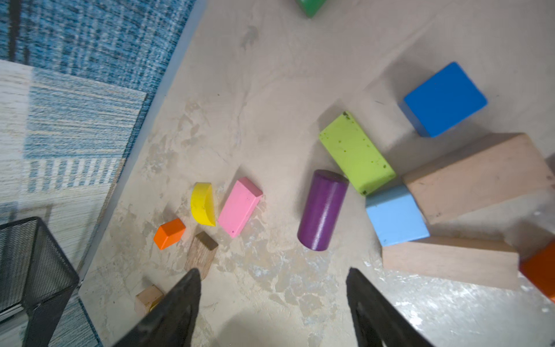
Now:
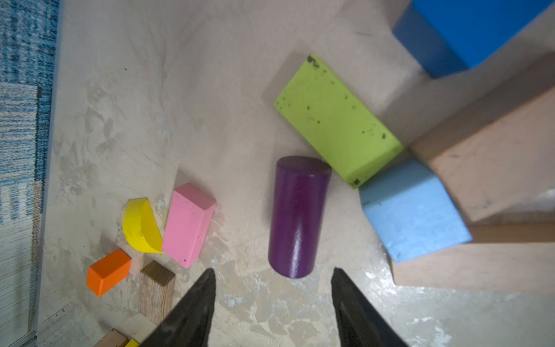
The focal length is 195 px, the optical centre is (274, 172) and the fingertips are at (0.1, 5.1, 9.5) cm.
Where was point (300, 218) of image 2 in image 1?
[325, 208]
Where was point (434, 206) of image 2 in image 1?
[408, 211]
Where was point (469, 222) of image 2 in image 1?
[428, 224]
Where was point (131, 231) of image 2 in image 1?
[197, 204]
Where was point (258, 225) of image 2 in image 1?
[291, 215]
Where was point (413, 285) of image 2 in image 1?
[396, 270]
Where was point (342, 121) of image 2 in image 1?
[359, 153]
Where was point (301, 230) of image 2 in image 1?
[324, 216]
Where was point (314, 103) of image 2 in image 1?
[344, 139]
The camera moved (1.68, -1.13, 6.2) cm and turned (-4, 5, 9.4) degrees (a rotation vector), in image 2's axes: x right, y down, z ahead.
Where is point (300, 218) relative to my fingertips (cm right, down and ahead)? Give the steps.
Same point in image 1: (325, 208)
Lens distortion: small
With the camera's turn undone = (325, 208) rotated by (4, -5, -9.4) degrees = (311, 186)
Parallax in y = 186 - 218 = -32 px
Pixels from centre = 186 - 172 = 14 px
Depth = (focal length * move down - pixels from centre * move ahead) / parallax = (195 * (-1.13) - 14 * 6.2) / (-32) = (-220.35 - 86.8) / (-32) = -307.15 / (-32) = 9.6 cm
Right of the camera ~ 1.3 cm
Down from the camera ~ 2.1 cm
Offset = (right, down, depth) - fingertips = (1.3, 2.1, 9.6) - (0.1, 5.1, 9.5) = (1.2, -3.0, 0.1) cm
Between the fingers? no
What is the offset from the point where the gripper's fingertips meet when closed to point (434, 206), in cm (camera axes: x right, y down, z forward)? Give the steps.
Same point in image 1: (408, 211)
Lens distortion: small
With the camera's turn undone = (408, 211) rotated by (4, -5, -9.4) degrees = (387, 176)
Parallax in x = 387 - 434 = -47 px
Pixels from centre = 387 - 274 = 113 px
Depth = (focal length * move right - pixels from centre * move ahead) / parallax = (195 * 1.68 - 113 * 6.2) / (-47) = (327.6 - 700.6) / (-47) = -373 / (-47) = 7.9 cm
Right of the camera = (x - centre x) * depth / focal length = (434 - 274) * 7.9 / 195 = 6.5 cm
Down from the camera = (y - centre y) * depth / focal length = (206 - 172) * 7.9 / 195 = 1.4 cm
Offset = (right, down, depth) - fingertips = (6.5, 1.4, 7.9) - (0.1, 5.1, 9.5) = (6.4, -3.7, -1.6) cm
Between the fingers? no
